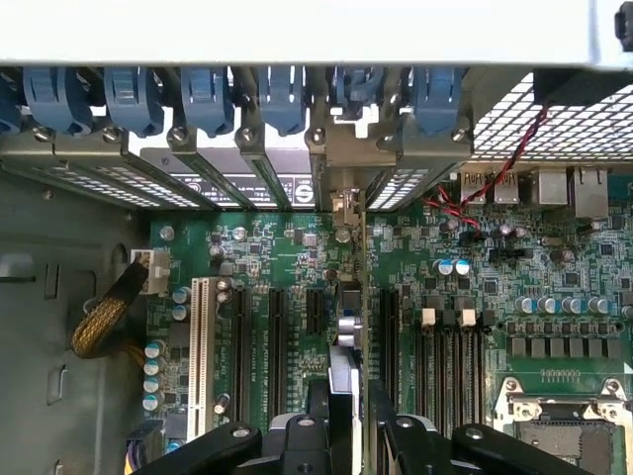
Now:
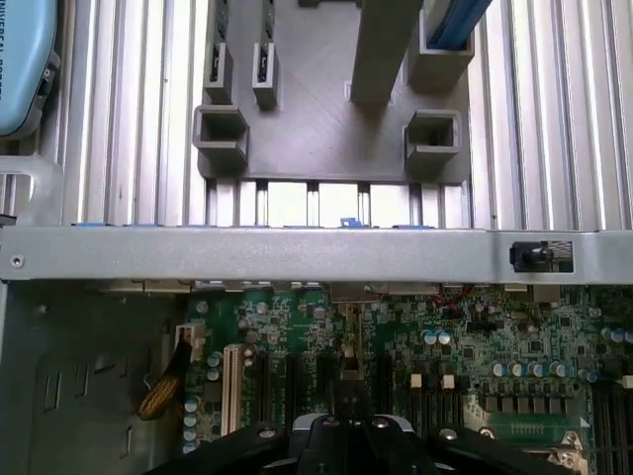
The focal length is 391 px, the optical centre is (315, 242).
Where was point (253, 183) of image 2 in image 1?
hidden
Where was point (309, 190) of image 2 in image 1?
hidden
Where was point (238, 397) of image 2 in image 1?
[211, 340]
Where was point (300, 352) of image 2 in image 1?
[286, 287]
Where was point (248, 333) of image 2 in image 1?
[223, 265]
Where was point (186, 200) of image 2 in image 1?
hidden
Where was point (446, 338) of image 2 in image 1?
[465, 268]
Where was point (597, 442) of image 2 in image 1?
out of view
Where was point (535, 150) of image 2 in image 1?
hidden
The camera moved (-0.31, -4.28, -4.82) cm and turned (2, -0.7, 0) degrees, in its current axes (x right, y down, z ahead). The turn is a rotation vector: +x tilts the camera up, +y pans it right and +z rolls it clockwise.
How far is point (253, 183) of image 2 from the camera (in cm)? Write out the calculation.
Same point in image 1: hidden, so can't triangulate
Depth by eye ≈ 30.2 cm
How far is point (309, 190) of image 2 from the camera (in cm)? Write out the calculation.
Same point in image 1: hidden, so can't triangulate
Depth by eye ≈ 30.2 cm
